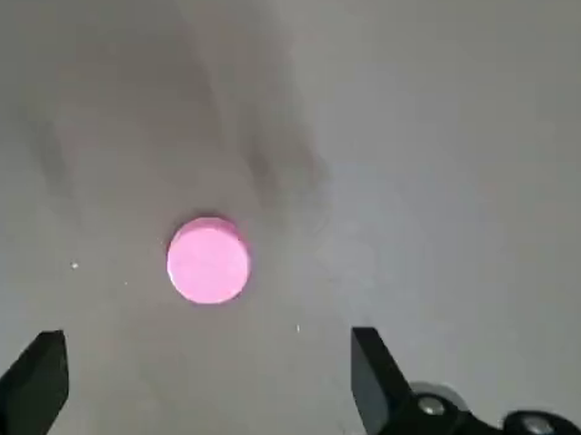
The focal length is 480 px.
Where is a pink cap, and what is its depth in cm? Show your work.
Location: (208, 262)
Endpoints: (208, 216), (208, 303)
Apparent size = 303 − 216 = 87 px
True size ≈ 4.1 cm
Distance from the camera = focal length × true size ÷ apparent size = 480 × 4.1 ÷ 87 = 22.6 cm
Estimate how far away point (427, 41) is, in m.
0.213
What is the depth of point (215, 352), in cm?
24.6
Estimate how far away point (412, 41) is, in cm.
21.3
